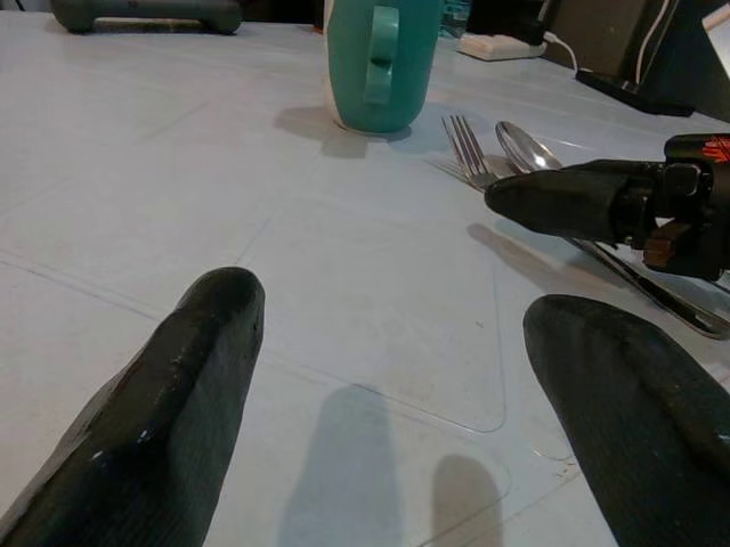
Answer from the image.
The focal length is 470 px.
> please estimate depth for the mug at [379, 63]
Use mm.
approx. 279 mm
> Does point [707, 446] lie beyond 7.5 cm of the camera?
no
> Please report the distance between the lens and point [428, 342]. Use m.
approx. 0.169 m
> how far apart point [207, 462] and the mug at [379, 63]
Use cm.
approx. 26.3 cm
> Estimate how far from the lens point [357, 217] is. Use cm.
approx. 23.6 cm
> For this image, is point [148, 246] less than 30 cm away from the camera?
yes
